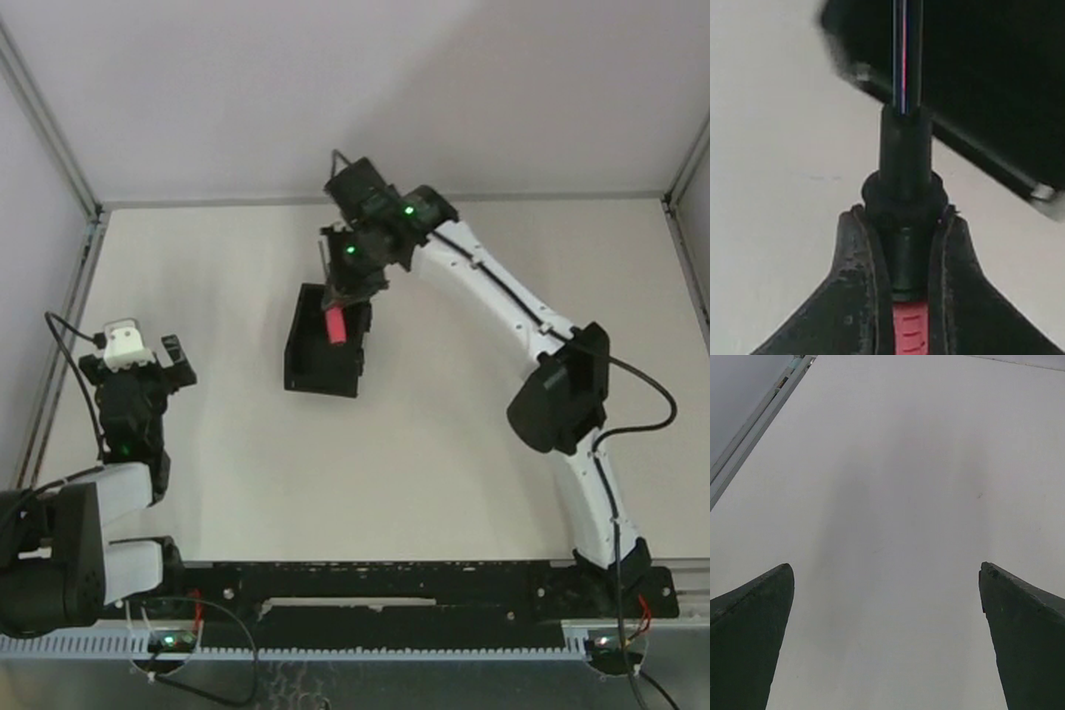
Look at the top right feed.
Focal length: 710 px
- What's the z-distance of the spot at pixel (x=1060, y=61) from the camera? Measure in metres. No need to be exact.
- Approximately 0.29 metres.
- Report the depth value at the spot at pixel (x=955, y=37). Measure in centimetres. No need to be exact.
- Roughly 31 centimetres from the viewpoint.
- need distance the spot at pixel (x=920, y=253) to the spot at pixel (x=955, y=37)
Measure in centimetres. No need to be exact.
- 21 centimetres
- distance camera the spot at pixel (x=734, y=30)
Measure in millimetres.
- The depth is 375 millimetres.
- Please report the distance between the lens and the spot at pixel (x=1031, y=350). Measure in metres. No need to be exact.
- It's 0.08 metres away.
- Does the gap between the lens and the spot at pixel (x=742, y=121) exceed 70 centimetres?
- No.
